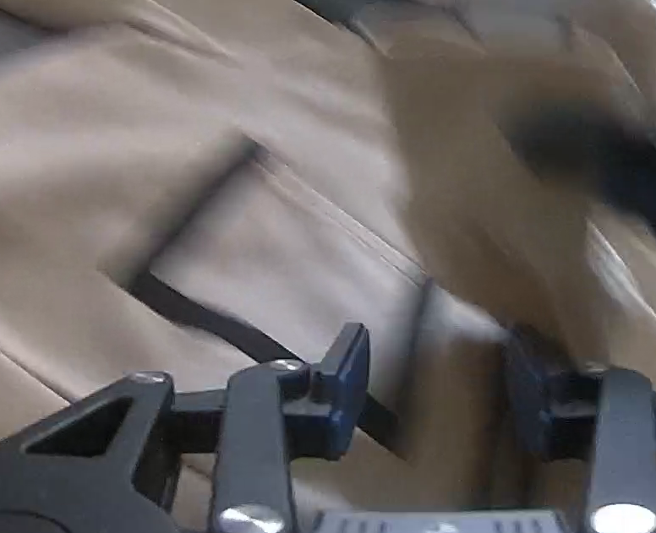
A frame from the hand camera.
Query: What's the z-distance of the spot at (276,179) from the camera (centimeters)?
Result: About 30.0 centimeters from the camera.
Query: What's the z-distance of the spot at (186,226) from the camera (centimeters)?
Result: About 24.8 centimeters from the camera.
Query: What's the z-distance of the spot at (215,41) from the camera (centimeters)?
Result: About 36.4 centimeters from the camera.
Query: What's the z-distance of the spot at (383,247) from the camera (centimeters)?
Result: About 31.0 centimeters from the camera.
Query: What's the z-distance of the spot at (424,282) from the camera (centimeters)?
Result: About 30.3 centimeters from the camera.
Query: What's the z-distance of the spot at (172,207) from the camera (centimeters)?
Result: About 24.9 centimeters from the camera.
